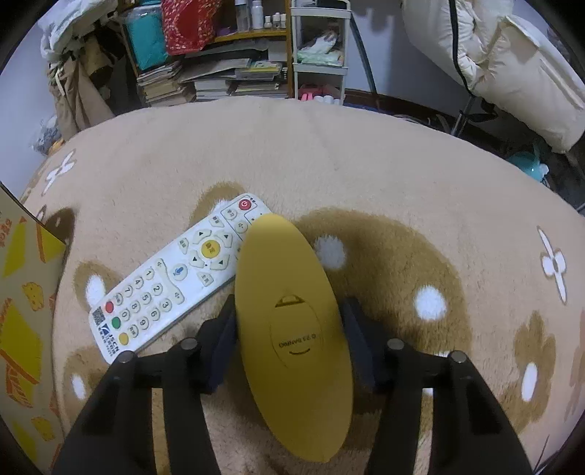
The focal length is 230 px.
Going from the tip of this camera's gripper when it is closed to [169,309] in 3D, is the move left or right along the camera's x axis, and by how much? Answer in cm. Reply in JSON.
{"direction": "left", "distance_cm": 6.8}

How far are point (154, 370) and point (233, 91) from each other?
1004mm

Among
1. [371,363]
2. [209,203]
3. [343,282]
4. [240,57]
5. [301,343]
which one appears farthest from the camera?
[240,57]

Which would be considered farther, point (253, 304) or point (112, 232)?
point (112, 232)

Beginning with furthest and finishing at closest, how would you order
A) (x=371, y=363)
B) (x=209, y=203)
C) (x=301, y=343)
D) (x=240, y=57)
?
(x=240, y=57) > (x=209, y=203) > (x=301, y=343) > (x=371, y=363)

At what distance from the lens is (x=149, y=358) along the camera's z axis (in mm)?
67

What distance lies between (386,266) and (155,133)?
0.274 m

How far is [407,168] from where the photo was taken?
17.0cm

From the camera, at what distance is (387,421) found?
0.041m

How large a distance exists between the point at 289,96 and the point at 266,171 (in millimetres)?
807

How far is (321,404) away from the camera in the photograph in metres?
0.089

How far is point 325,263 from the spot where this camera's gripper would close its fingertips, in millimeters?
31

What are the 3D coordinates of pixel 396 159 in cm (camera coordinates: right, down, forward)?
(9.4, -7.4, 17.5)

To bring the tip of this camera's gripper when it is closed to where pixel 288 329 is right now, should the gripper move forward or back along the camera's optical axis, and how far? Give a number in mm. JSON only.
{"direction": "back", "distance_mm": 28}

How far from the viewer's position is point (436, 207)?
0.148m

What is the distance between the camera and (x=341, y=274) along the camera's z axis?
0.127m

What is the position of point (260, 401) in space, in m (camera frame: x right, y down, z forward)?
(-0.014, 0.075, 0.087)

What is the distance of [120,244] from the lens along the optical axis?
13.9 centimetres

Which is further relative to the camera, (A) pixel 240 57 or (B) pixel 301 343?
(A) pixel 240 57

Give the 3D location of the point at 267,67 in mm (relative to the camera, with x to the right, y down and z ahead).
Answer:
(-91, -680, 677)

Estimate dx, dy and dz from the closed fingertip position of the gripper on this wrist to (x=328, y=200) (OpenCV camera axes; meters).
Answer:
(0.025, -0.066, 0.023)

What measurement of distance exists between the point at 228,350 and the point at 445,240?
15.2 cm

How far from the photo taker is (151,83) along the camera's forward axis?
2.099ft

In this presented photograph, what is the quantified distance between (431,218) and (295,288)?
11.4 cm

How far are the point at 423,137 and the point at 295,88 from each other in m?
0.707

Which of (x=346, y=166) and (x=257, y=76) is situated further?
(x=257, y=76)

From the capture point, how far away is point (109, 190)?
0.167m
